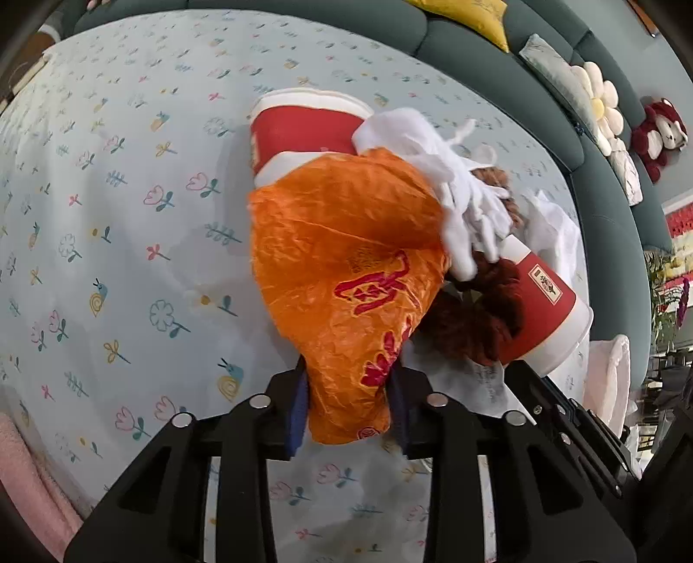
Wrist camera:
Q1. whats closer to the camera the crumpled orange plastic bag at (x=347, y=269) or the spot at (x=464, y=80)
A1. The crumpled orange plastic bag at (x=347, y=269).

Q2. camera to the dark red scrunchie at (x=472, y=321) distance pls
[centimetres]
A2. 13.0 centimetres.

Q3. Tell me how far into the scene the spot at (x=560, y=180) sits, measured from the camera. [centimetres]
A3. 30.6 centimetres.

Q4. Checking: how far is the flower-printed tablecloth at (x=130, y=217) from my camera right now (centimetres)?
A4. 12.2 centimetres.

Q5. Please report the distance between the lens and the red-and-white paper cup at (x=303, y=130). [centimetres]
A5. 13.0 centimetres.

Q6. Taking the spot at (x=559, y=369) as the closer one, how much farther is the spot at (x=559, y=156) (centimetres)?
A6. 41.7 centimetres.

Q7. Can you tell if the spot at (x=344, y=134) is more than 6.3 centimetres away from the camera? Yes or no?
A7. Yes.

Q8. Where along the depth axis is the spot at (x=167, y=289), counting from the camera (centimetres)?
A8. 12.3 centimetres.

